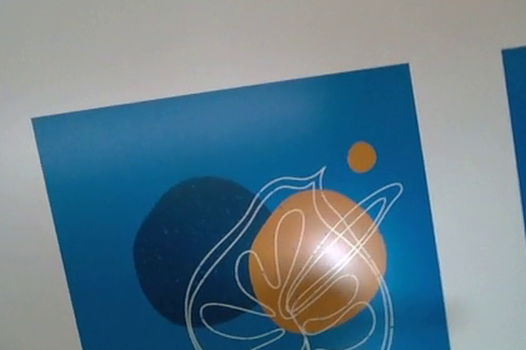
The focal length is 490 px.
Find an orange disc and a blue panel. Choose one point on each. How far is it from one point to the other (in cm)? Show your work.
Orange disc: at (316, 261), depth ≈ 55.0 cm
Blue panel: at (151, 158), depth ≈ 50.4 cm
Offset in the image plane ≈ 20.7 cm
Depth offset = 55.0 − 50.4 = 4.6 cm
Straight-line distance = √(offset in the image plane² + depth offset²) = √(20.7² + 4.6²) = 21.2 cm
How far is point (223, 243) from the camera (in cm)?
52.5
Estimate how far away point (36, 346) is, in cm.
49.1
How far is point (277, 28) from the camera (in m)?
0.52
